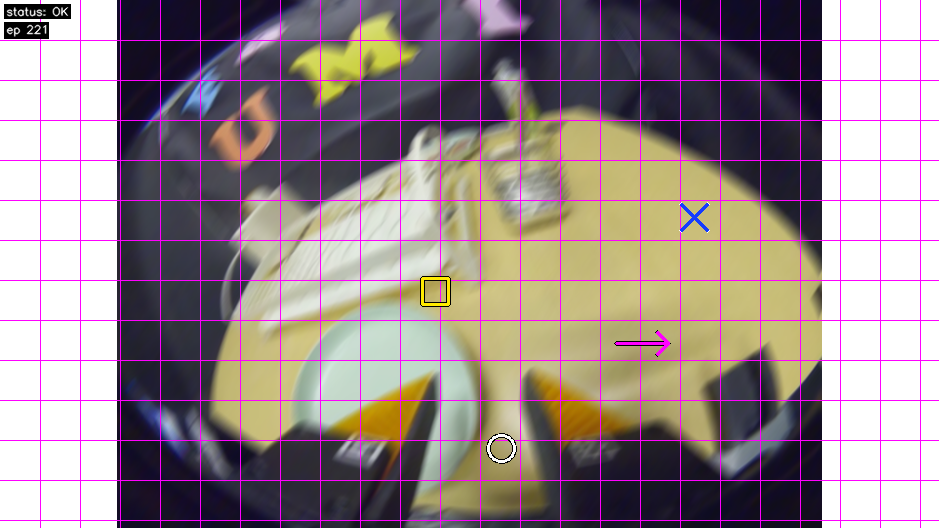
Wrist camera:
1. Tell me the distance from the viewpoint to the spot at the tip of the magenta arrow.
approximately 12.5 centimeters
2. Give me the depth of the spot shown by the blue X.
approximately 18.1 centimeters
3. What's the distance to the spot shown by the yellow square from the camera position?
approximately 24.7 centimeters
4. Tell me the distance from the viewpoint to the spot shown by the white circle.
approximately 12.0 centimeters
